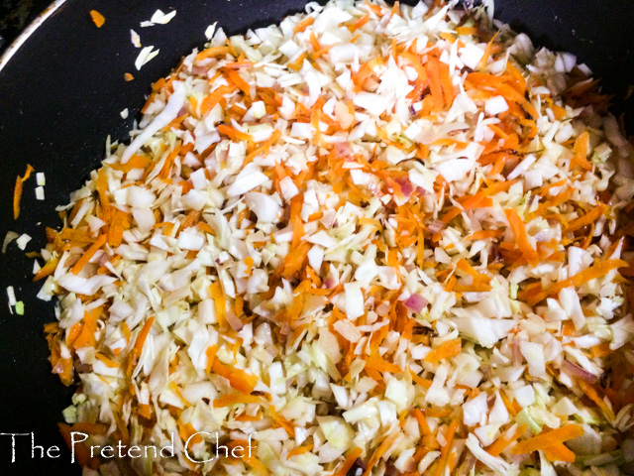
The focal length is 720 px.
1. From where the camera stands, is the orange carrot shred at <548, 438> or point <290, 129> closer?
[A] the orange carrot shred at <548, 438> [B] point <290, 129>
[A]
2. Guess how far the shredded carrot at <575, 280> is from the lens.
[A] 287 mm [B] 490 mm [C] 168 mm
[A]
3. Please tell me the depth of point <363, 74> as seen from the camera.
[A] 1313 mm [B] 325 mm [C] 825 mm [D] 518 mm
[B]
4. Find the distance between point <229, 254> and the shredded carrot at <575, 280>.
[A] 1216 mm [B] 593 mm [C] 289 mm [D] 141 mm
[D]
5. the depth at point <229, 254>?
[A] 301 mm [B] 716 mm [C] 195 mm [D] 464 mm
[A]
